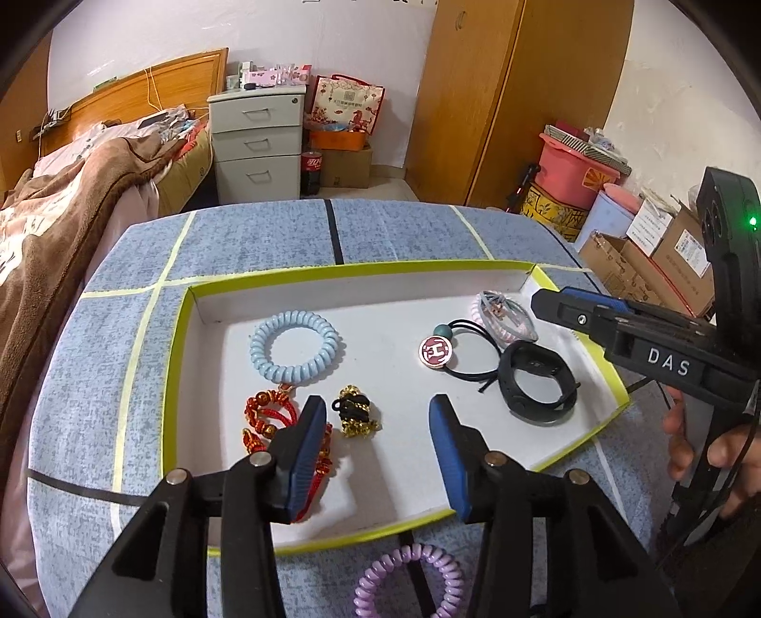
Query: If pixels are streamed from the bottom row upward, does the wooden wardrobe seen at 474,97 arrive before the round charm seen at 434,352?
Result: no
Query: With +z pointing forward from the camera, does the round charm seen at 434,352 have the lesser z coordinate compared with the wooden wardrobe seen at 474,97?
Result: yes
